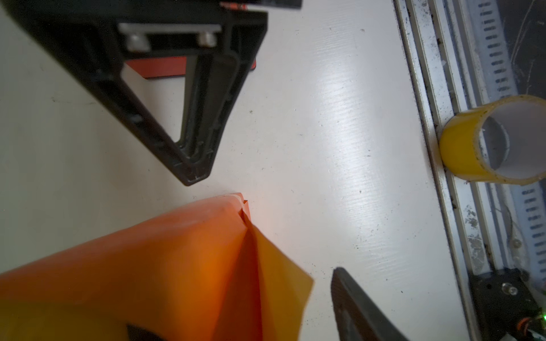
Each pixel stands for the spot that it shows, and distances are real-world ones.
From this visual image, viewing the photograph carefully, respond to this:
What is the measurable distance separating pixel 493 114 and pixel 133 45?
1.226 feet

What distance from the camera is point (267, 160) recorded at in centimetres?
25.8

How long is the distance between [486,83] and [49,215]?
0.61 meters

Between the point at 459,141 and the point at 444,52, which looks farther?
the point at 444,52

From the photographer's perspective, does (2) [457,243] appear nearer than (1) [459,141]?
No

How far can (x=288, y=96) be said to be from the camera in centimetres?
25.9

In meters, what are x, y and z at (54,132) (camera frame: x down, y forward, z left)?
(-0.048, 0.257, 0.295)

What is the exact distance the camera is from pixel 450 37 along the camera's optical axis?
0.26 m

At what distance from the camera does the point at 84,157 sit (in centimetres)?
25.7

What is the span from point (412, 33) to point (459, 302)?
1.146 feet

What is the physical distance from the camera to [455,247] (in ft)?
0.84

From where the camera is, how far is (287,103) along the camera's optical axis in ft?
0.85

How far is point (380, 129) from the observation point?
25.9 cm

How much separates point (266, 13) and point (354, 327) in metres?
0.12

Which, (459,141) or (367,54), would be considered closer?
(459,141)

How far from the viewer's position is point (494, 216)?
0.25 meters

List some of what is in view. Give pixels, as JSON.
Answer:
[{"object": "paper", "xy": [148, 266]}]

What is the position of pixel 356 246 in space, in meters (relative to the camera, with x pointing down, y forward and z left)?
(0.096, 0.257, -0.114)
